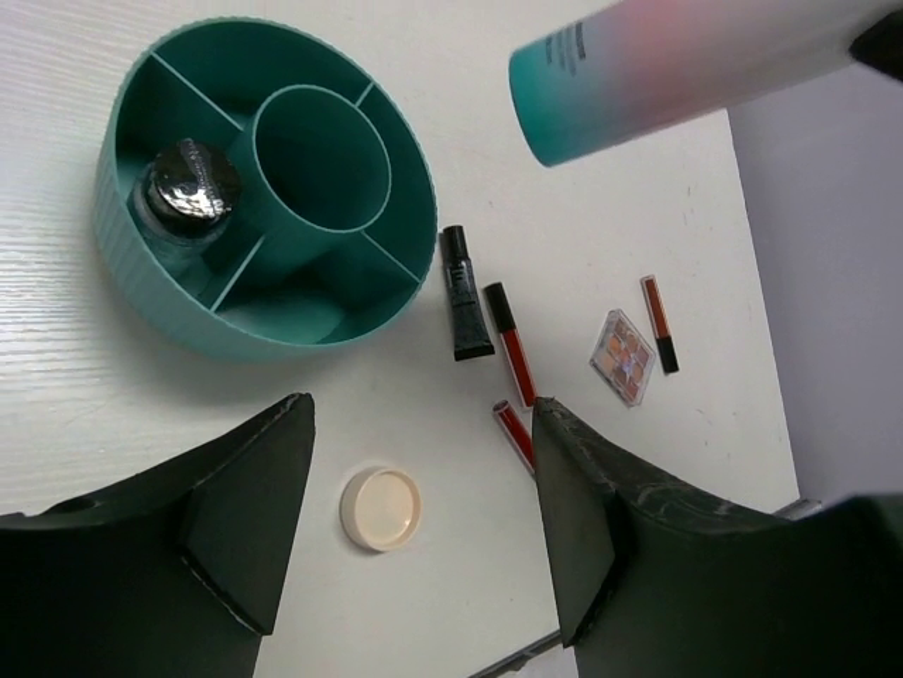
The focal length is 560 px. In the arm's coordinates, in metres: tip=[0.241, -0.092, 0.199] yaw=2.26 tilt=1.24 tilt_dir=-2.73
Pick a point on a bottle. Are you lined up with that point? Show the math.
Bottle: pixel (677, 72)
Going straight down, the gripper lands at: (207, 445)
Offset right in the image ~ 0.056 m
Offset up in the image ~ 0.102 m
Image right, in the arm's axes = (cos(yaw), sin(yaw)) = (cos(2.26), sin(2.26)) = (-0.636, 0.772)
Image up, in the arm's axes = (-sin(yaw), cos(yaw)) = (-0.772, -0.636)
Move = offset right * image right + offset up * image up = 0.056 * (-0.636, 0.772) + 0.102 * (-0.772, -0.636) = (-0.114, -0.022) m
Target = tip + move = (0.241, -0.092) + (-0.114, -0.022) = (0.127, -0.114) m
Length of the move = sqrt((-0.114)**2 + (-0.022)**2) = 0.116 m
Lined up (within 0.02 m)? 0.116 >= 0.02, so no
